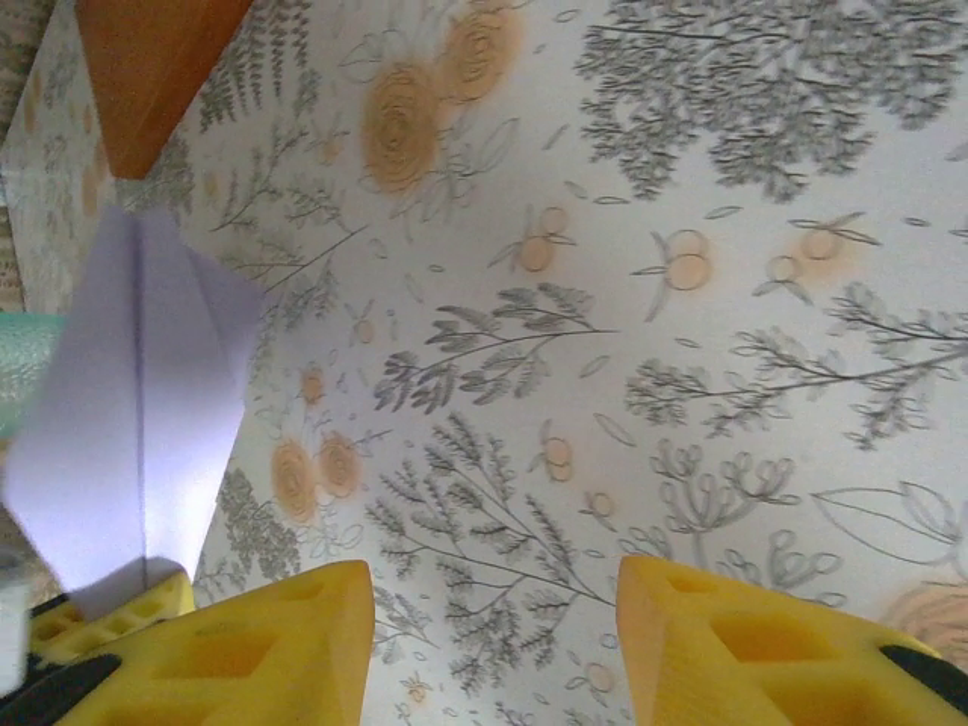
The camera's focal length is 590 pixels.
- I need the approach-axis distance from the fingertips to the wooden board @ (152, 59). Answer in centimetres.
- 27.7 cm
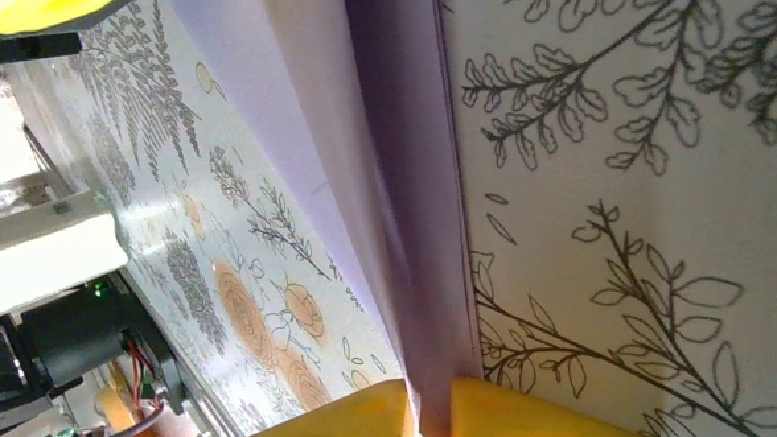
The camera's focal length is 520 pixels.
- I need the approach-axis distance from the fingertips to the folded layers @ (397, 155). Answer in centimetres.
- 0.8 cm
